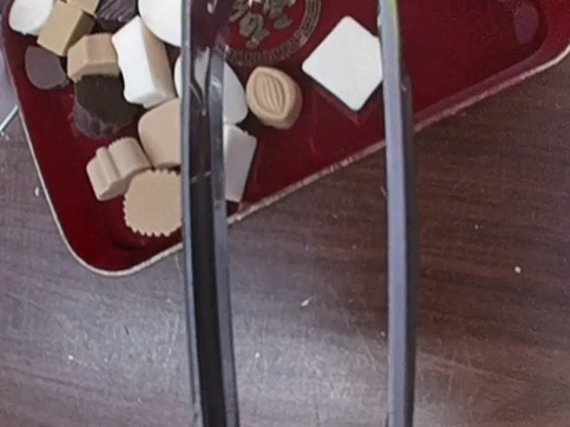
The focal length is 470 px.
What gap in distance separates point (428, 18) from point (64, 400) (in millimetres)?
255

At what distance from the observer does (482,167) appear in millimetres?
177

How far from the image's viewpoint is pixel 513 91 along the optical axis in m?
0.174

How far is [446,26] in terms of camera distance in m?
0.177

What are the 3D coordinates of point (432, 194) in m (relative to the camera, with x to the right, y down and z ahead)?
(0.059, -0.008, 0.181)

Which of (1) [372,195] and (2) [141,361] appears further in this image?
(2) [141,361]

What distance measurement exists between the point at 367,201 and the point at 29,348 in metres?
0.191

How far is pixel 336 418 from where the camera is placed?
18.9 centimetres

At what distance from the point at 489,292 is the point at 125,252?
15.6 cm

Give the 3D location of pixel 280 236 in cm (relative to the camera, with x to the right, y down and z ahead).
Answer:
(-0.2, 1.0, 19.3)

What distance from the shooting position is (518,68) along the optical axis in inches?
6.30

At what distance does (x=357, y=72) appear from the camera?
0.167 m

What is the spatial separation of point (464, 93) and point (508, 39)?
0.114ft

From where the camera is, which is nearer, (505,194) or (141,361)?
(505,194)

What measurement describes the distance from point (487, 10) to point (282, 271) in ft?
0.464

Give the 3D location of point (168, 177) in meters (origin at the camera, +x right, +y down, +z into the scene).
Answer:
(-0.046, -0.014, 0.180)

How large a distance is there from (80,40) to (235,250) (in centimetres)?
11.6

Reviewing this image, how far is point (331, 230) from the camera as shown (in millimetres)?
189

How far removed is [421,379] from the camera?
18.2 cm

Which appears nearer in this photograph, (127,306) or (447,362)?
(447,362)

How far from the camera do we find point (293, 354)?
0.631 ft
